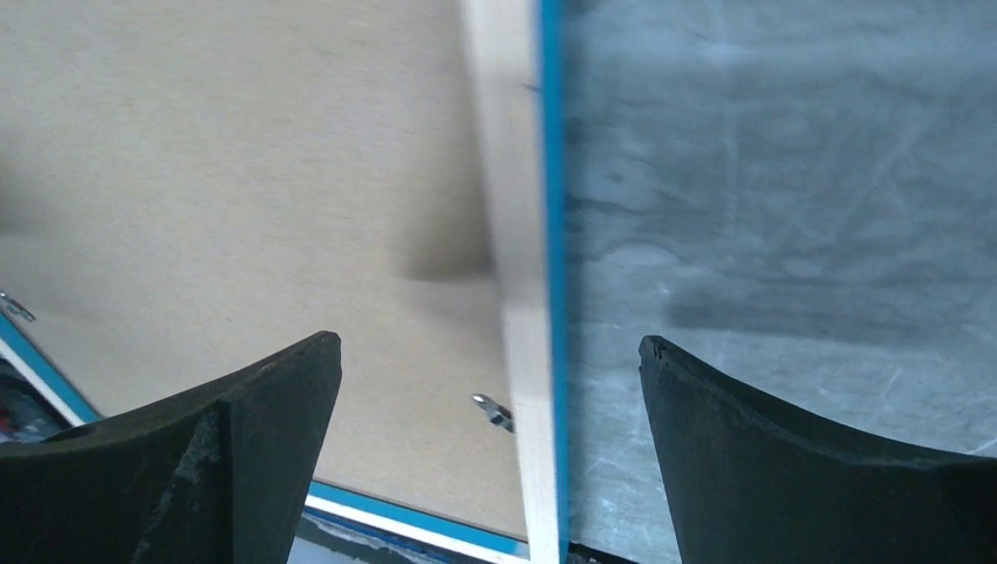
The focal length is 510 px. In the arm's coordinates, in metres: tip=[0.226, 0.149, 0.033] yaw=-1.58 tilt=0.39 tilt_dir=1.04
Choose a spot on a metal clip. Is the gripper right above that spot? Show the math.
Metal clip: at (8, 302)
Spot straight below the gripper: (497, 327)
Error right in the image ≈ -0.311 m
Error up in the image ≈ -0.088 m, after correcting for the viewing angle (in raw pixels, the point is above the landing spot)
Image right, in the arm's axes = (cos(yaw), sin(yaw)) = (cos(-1.58), sin(-1.58)) = (-0.009, -1.000)
Image up, in the arm's axes = (-sin(yaw), cos(yaw)) = (1.000, -0.009)
Move = error right × image right + error up × image up = -0.311 × (-0.009, -1.000) + (-0.088) × (1.000, -0.009) = (-0.085, 0.312) m
Target = tip + move = (0.226, 0.149) + (-0.085, 0.312) = (0.141, 0.461) m
Length of the move = √((-0.085)² + 0.312²) = 0.323 m
Lined up (within 0.02 m)? 0.323 ≥ 0.02, so no
